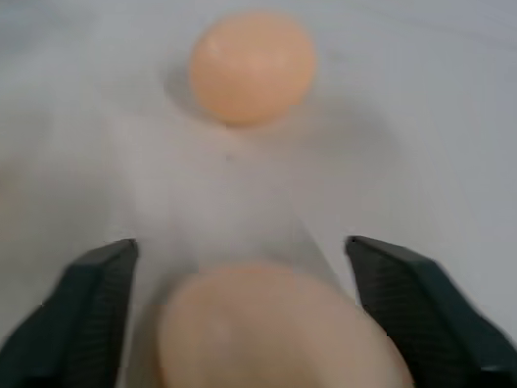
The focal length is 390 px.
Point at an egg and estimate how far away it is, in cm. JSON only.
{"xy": [279, 370], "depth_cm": 6.5}
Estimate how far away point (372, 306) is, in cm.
8.8
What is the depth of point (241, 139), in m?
0.155
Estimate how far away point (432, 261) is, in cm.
7.6
